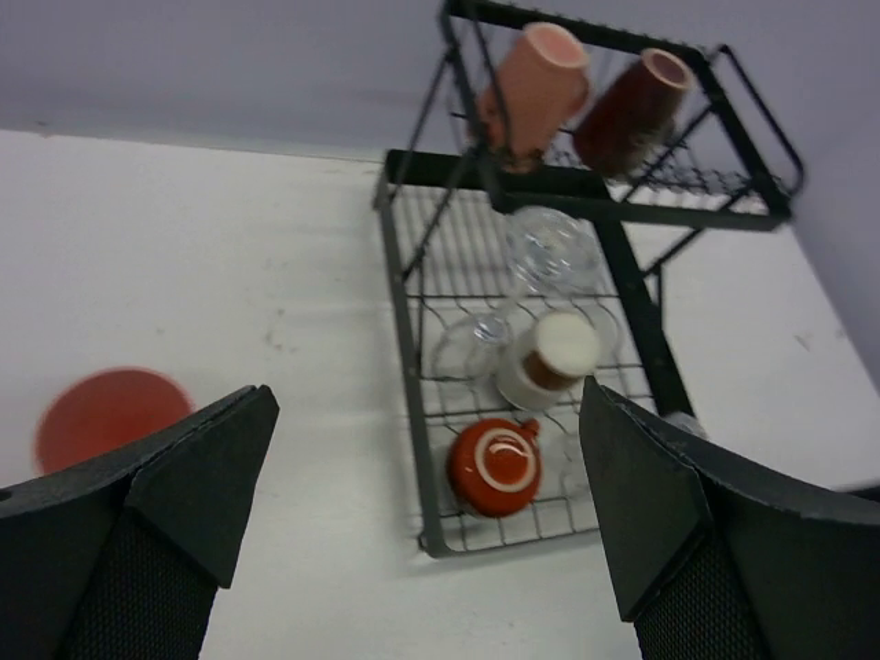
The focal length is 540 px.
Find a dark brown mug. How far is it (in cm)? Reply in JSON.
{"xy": [630, 117], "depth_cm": 41.1}
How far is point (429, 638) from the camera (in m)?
0.43
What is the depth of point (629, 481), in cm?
11.1
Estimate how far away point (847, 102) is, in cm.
75.6
